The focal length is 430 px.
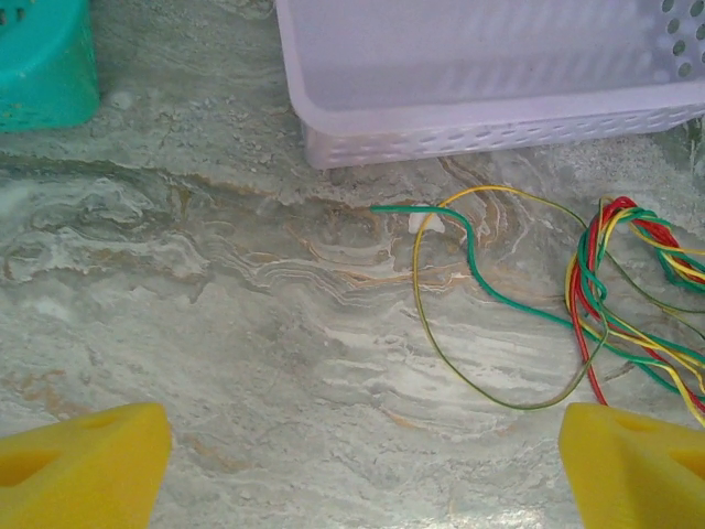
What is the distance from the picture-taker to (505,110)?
0.17 m

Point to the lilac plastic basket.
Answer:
(496, 132)

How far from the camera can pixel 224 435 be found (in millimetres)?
220

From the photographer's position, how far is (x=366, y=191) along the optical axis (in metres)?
0.25

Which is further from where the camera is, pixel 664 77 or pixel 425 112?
pixel 664 77

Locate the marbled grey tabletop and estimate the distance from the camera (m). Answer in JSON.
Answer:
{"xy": [220, 331], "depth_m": 0.226}

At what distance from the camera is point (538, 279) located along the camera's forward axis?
25.6 cm

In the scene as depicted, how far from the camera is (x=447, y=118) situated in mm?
170

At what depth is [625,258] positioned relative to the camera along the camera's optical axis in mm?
266

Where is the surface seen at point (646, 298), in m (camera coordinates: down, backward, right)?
(0.020, -0.264, 0.178)

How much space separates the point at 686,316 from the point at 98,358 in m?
0.34

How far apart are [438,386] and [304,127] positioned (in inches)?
6.02

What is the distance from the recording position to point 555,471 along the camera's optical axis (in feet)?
0.80

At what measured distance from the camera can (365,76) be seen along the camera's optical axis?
251 millimetres

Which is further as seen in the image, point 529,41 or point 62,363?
point 529,41

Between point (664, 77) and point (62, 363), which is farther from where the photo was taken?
point (664, 77)

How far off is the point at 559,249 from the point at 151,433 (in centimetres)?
24.2

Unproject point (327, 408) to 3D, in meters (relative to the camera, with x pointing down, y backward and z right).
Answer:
(0.076, -0.229, -0.016)

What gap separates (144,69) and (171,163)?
2.19 inches
